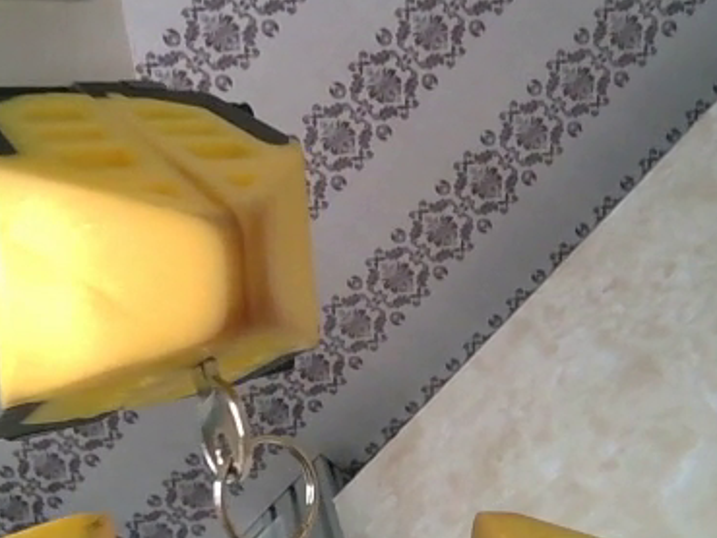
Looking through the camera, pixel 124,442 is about 72 centimeters away.
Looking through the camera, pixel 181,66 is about 63 centimeters away.
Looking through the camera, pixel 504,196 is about 72 centimeters away.
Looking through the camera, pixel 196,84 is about 64 centimeters away.
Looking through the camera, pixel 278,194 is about 10 centimeters away.
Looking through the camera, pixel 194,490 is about 75 centimeters away.
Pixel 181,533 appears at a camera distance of 76 centimeters.
